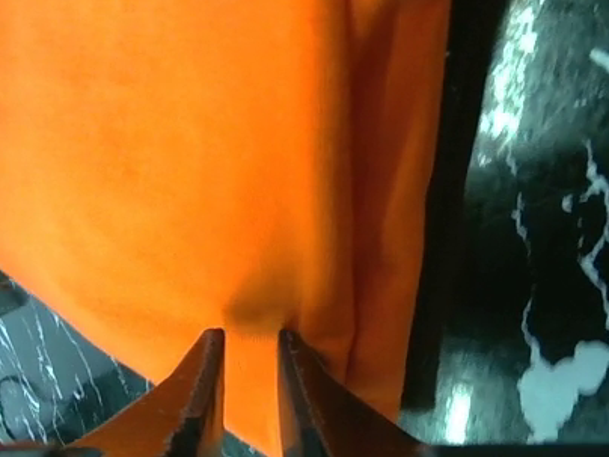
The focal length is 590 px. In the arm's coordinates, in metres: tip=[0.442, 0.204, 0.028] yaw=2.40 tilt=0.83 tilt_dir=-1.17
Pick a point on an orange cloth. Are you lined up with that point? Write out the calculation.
Orange cloth: at (165, 100)
Spot straight below the gripper: (249, 341)
Gap right in the image ≈ -0.015 m
Gap up in the image ≈ 0.059 m
Image right, in the arm's axes = (cos(yaw), sin(yaw)) = (cos(2.40), sin(2.40)) = (-0.737, 0.675)
Image up, in the arm's axes = (-sin(yaw), cos(yaw)) = (-0.675, -0.737)
Move = gap right · image right + gap up · image up = -0.015 · (-0.737, 0.675) + 0.059 · (-0.675, -0.737) = (-0.029, -0.054) m
New position = tip + move = (0.442, 0.204) + (-0.029, -0.054) = (0.413, 0.150) m
Length of the move = √((-0.029)² + (-0.054)²) = 0.061 m
Lined up (within 0.02 m)? 0.061 ≥ 0.02, so no
